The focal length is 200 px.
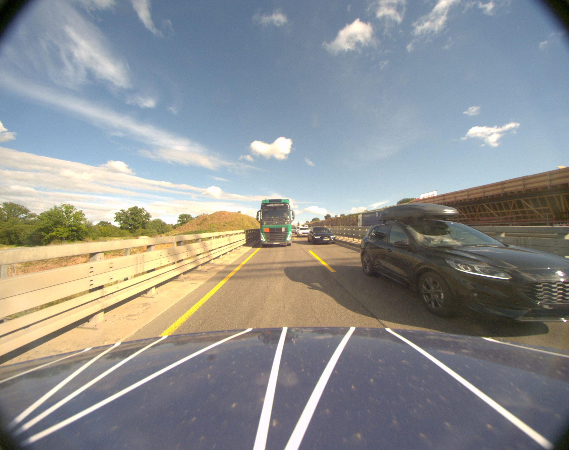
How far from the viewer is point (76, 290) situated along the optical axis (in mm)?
2699

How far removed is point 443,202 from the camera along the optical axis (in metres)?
27.5

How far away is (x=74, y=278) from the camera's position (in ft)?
8.91

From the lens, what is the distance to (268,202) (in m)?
15.7

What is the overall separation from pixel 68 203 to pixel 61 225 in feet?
28.7

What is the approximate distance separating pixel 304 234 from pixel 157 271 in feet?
79.2

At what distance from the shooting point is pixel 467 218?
2532 cm

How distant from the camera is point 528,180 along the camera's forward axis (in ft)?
59.6

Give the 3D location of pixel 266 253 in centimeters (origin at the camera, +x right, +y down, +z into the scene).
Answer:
(-120, 168, 1281)

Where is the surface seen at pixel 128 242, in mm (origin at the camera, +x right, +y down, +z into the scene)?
(-43930, 4252, 55774)

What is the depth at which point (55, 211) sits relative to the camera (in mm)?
75140

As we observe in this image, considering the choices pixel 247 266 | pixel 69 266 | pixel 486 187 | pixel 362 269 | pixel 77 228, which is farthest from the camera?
pixel 77 228

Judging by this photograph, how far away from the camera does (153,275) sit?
4.35 metres

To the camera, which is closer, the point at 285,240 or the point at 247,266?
the point at 247,266

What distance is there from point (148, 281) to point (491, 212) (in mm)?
33306

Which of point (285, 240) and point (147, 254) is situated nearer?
point (147, 254)

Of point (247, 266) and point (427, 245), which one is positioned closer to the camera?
point (427, 245)

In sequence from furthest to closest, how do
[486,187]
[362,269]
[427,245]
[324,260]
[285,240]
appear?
[486,187] → [285,240] → [324,260] → [362,269] → [427,245]

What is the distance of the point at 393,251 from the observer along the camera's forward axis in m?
4.30

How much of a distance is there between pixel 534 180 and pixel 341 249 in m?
19.5

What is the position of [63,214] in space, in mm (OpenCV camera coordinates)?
(-82184, -4790, 73941)

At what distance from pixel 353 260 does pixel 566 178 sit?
2049cm

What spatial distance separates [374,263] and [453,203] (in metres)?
29.0
